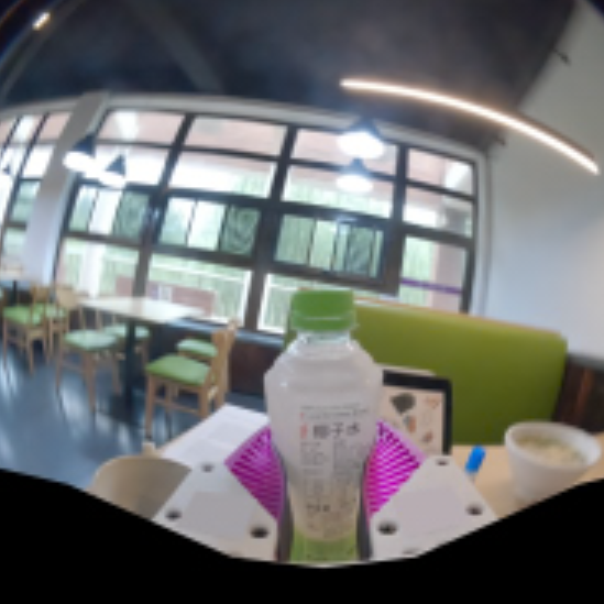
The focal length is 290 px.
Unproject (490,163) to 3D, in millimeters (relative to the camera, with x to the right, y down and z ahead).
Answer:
(2130, -1626, 2515)

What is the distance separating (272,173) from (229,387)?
7.665 ft

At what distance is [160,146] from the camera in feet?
9.30

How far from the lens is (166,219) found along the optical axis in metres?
3.00

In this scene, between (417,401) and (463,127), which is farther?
(463,127)

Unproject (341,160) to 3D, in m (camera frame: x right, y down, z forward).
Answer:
(0.424, -1.608, 2.972)

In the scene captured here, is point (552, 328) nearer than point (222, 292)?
Yes

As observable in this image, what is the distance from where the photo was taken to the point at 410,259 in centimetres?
291.6

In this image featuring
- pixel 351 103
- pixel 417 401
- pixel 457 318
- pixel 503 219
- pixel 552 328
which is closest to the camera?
pixel 417 401

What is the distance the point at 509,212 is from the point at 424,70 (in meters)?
1.59

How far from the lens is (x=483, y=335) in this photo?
3.211 feet

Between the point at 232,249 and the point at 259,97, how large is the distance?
1.83 metres

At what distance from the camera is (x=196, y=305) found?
10.027 ft

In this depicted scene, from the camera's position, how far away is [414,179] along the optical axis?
114.49 inches

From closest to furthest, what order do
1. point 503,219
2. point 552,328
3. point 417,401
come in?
point 417,401
point 552,328
point 503,219

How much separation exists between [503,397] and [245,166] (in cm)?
316.3

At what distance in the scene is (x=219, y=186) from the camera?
2976mm

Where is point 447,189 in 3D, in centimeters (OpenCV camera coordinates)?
(166.6, -132.3, 288.0)

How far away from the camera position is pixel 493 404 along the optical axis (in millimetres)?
950

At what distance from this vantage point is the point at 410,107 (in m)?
2.37

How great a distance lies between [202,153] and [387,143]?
2.18 m

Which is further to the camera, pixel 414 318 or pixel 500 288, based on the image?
pixel 500 288

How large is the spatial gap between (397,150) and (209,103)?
2.31m
